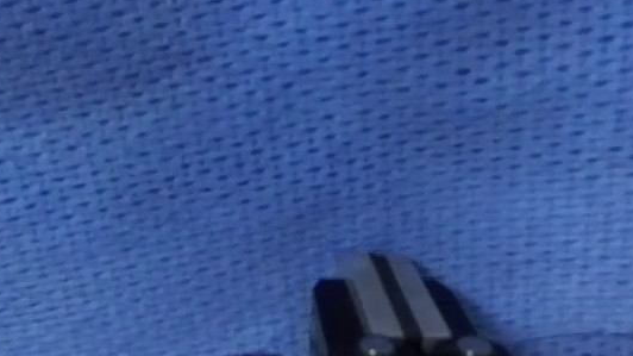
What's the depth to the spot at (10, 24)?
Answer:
The spot at (10, 24) sits about 14.4 centimetres away.
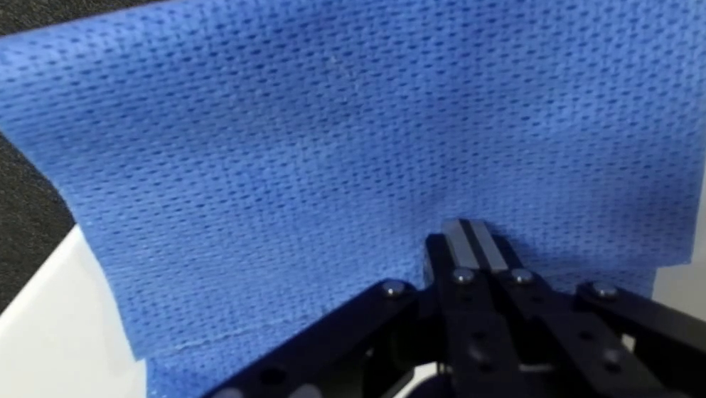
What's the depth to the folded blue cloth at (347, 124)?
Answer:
The folded blue cloth at (347, 124) sits about 15.4 centimetres away.
